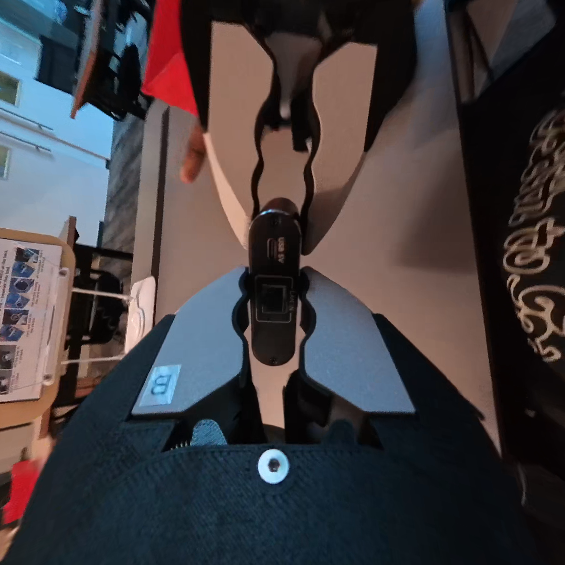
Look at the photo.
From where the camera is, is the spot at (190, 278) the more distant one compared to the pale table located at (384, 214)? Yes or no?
yes
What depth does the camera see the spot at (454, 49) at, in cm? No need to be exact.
21 cm
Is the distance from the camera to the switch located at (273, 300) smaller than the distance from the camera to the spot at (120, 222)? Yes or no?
yes
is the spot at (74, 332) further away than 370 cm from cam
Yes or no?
no
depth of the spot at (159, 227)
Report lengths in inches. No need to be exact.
24 in
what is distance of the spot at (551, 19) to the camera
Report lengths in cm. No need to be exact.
28 cm
